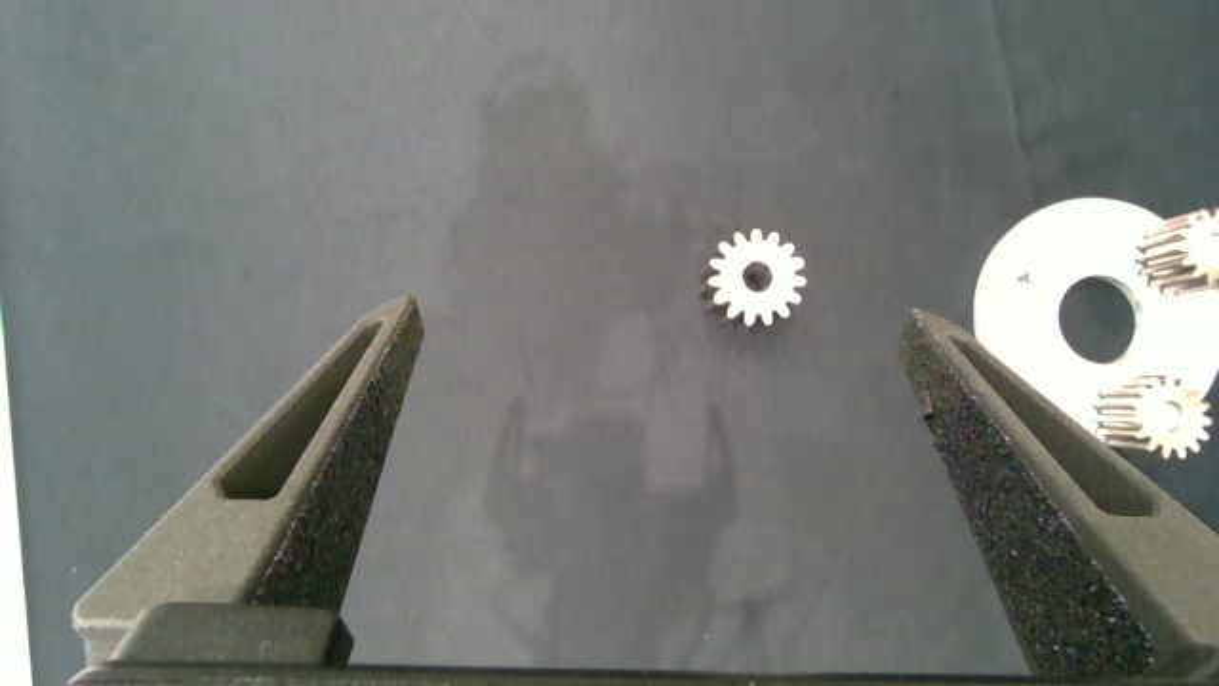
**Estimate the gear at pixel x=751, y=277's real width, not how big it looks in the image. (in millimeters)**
about 51 mm

